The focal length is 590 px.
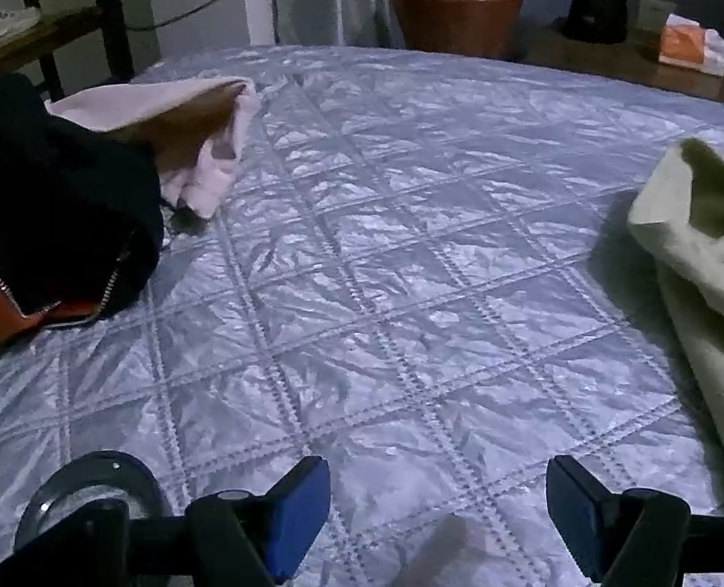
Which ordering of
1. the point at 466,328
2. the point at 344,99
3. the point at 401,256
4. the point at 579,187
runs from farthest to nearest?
the point at 344,99 → the point at 579,187 → the point at 401,256 → the point at 466,328

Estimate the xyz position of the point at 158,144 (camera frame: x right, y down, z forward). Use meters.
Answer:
(-0.130, -0.095, 0.349)

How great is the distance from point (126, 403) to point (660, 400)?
23.5 cm

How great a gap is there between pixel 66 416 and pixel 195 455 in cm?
7.4

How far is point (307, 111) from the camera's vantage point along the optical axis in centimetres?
47.2

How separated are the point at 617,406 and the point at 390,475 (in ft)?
0.323

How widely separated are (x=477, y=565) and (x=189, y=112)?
28.8 cm

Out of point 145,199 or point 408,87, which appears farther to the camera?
point 408,87

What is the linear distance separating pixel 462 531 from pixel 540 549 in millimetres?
28

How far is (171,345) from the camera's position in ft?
0.900

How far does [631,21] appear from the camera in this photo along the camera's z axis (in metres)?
1.137

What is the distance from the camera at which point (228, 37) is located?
1129 mm

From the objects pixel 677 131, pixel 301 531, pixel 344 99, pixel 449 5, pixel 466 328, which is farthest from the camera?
pixel 449 5

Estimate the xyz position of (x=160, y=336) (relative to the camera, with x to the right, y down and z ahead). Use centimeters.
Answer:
(-10.1, 2.0, 28.0)

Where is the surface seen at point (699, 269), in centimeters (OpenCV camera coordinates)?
(15.9, -1.4, 24.7)

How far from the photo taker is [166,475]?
0.218 m

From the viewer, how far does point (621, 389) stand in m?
0.229

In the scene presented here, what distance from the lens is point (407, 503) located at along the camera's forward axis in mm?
200

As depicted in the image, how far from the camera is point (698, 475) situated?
19.2 cm

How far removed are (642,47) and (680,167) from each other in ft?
2.929

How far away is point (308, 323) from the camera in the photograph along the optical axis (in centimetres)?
27.7

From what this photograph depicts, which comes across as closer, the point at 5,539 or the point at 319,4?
the point at 5,539

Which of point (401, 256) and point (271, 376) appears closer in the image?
point (271, 376)
